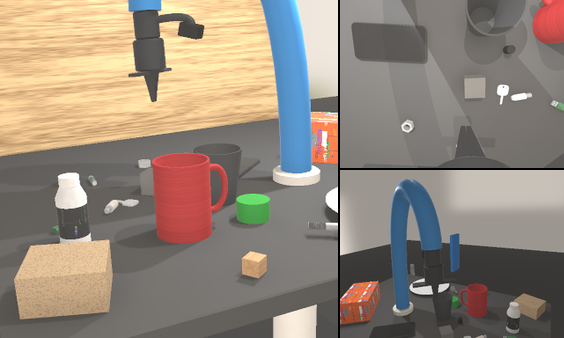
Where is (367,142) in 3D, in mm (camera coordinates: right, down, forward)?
(-230, 161, 332)

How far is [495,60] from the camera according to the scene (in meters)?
0.274

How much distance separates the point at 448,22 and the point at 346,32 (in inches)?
8.90

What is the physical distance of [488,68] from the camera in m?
0.279

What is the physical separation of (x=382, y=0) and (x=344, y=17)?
0.091m

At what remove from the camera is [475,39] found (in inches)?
10.43

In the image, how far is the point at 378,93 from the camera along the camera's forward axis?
0.298 m

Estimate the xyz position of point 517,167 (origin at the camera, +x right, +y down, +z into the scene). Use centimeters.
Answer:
(18.4, 23.4, 34.1)

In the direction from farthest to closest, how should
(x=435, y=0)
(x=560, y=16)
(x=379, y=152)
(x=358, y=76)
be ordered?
(x=379, y=152) → (x=358, y=76) → (x=435, y=0) → (x=560, y=16)

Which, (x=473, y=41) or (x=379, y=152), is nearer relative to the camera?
(x=473, y=41)

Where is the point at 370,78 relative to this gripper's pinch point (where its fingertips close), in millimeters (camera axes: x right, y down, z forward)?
(-209, -58, 165)

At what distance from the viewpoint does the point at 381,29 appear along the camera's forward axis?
10.09 inches

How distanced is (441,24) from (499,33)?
13.7cm

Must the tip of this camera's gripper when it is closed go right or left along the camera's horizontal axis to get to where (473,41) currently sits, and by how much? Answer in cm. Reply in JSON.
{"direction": "right", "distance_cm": 3.3}

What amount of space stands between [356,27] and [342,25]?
0.121 ft

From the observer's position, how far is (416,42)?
0.856ft

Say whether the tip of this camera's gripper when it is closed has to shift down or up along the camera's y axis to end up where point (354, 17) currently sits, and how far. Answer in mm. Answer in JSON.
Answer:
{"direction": "up", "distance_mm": 188}

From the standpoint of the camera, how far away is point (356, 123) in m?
0.319

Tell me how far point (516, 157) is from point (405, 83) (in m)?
0.354

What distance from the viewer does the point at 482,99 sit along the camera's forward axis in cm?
29.7

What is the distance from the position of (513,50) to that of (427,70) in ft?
0.615

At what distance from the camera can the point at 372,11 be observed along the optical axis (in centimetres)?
25.6

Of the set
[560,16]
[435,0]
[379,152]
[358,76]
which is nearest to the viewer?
[560,16]

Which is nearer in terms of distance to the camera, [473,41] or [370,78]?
[473,41]

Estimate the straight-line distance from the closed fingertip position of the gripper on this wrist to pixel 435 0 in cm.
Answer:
25.3

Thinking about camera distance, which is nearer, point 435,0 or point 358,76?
point 435,0

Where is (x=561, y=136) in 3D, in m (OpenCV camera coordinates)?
(0.284, 0.135, 0.315)
